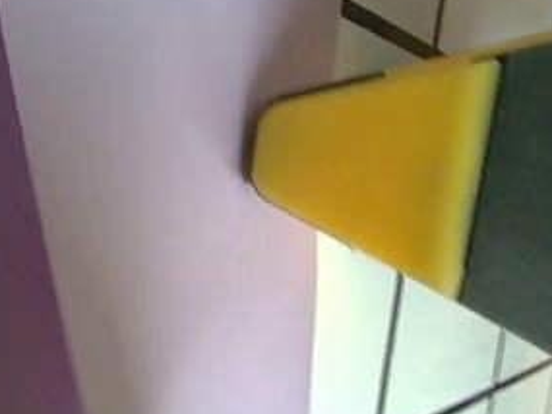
the spot at 107,240 z distance from camera:
0.106 metres
the spot at 471,401 camera depth:
0.258 metres
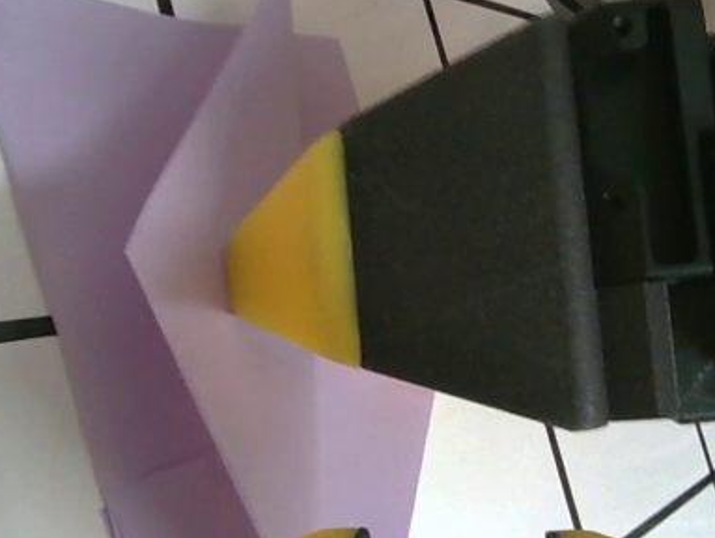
the spot at 357,438 z distance from camera:
0.181 metres
the spot at 36,260 camera depth:
0.147 metres
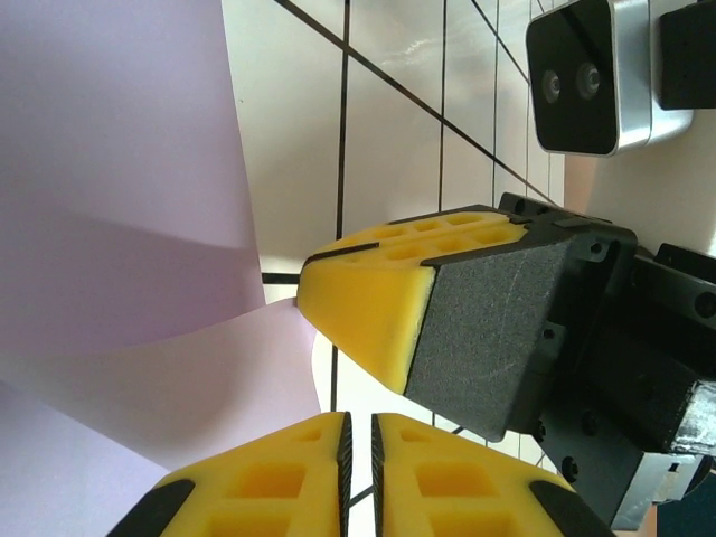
the spot at 686,248 z distance from camera:
0.117 metres
the spot at 495,261 camera depth:
0.106 metres
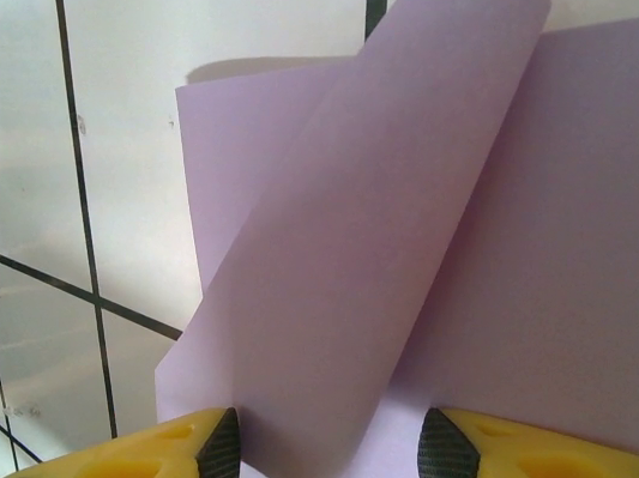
the spot at 572,295 z distance from camera:
0.071 metres
the spot at 600,135 camera depth:
0.065 metres
